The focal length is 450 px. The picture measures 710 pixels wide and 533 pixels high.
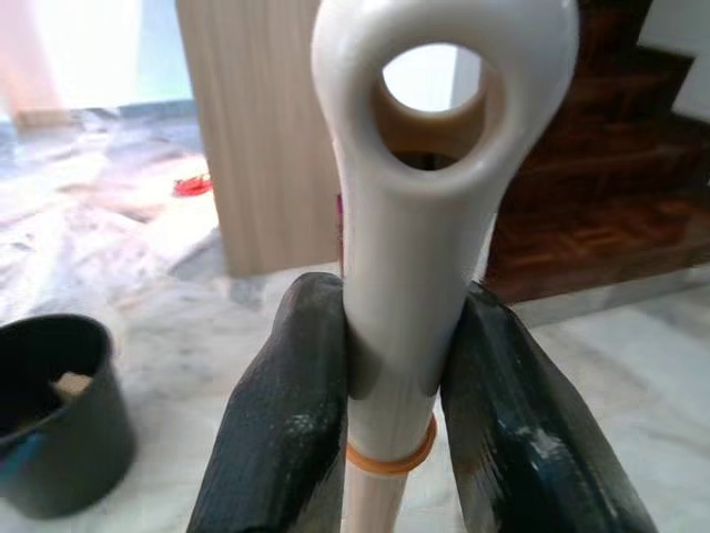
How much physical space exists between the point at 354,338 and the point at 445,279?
21mm

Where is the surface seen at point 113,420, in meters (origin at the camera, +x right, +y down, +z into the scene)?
(-0.446, 0.281, 0.819)

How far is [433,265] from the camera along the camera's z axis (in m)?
0.065

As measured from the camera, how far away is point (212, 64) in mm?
1024

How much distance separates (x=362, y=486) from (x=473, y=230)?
0.261 feet

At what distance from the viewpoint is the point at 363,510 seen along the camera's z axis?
12.3 cm

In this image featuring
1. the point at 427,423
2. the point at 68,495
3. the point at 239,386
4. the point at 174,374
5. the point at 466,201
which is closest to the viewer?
the point at 466,201

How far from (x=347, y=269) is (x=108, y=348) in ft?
2.789

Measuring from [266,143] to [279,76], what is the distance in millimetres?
169

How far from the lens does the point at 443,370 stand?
0.087 metres

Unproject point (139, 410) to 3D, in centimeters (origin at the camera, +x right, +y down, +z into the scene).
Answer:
(-47.3, 31.0, 96.9)

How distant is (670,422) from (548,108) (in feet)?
3.708

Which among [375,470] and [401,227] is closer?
[401,227]

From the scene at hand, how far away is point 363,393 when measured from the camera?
0.288 ft

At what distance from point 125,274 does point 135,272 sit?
0.028 m

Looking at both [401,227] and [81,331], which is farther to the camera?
[81,331]

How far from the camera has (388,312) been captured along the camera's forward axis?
0.233 feet

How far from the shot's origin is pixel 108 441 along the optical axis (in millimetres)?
817

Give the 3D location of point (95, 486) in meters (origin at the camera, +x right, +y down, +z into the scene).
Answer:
(-0.482, 0.405, 0.826)

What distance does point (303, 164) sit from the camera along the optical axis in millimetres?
1221

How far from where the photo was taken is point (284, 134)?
1.161 meters

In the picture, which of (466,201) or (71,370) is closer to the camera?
(466,201)

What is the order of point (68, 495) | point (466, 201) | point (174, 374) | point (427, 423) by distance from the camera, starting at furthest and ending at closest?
point (174, 374) → point (68, 495) → point (427, 423) → point (466, 201)
